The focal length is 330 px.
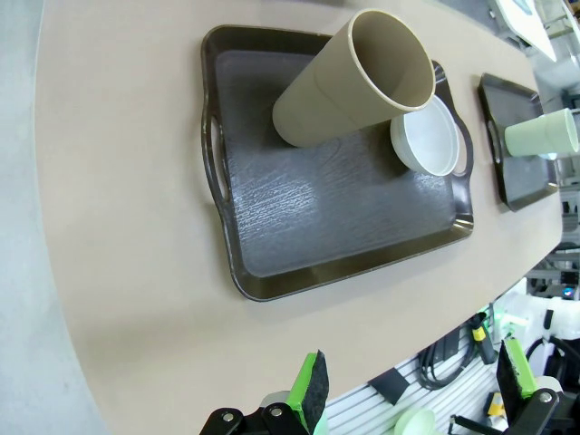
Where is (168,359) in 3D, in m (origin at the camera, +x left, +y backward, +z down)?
(0.121, -0.293, 0.136)

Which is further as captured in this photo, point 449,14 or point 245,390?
point 449,14

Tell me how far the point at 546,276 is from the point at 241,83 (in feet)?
8.778

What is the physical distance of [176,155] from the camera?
11.85 inches

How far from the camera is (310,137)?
31.6 cm

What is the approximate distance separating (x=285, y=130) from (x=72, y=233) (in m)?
0.233

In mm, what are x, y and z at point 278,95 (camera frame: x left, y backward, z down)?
(12, -351, -143)

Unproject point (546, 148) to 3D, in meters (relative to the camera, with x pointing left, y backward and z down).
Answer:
(-0.504, -0.490, -0.146)

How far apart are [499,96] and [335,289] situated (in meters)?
0.581

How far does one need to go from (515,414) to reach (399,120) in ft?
1.162

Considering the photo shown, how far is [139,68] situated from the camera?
0.921 feet

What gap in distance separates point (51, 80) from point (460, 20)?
776mm

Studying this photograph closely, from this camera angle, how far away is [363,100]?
22.0 centimetres

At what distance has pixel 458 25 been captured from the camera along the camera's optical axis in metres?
0.568

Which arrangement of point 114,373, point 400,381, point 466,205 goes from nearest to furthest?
point 114,373, point 466,205, point 400,381

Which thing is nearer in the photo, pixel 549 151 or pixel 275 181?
pixel 275 181

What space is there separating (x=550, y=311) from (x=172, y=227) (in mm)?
941

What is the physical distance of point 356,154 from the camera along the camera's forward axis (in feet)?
1.322

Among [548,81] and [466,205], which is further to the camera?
[548,81]

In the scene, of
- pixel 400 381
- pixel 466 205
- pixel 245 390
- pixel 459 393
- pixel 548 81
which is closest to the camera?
pixel 245 390

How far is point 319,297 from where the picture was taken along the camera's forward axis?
37.9 cm

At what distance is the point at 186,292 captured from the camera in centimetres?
30.4

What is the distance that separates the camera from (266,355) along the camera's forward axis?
1.132 ft
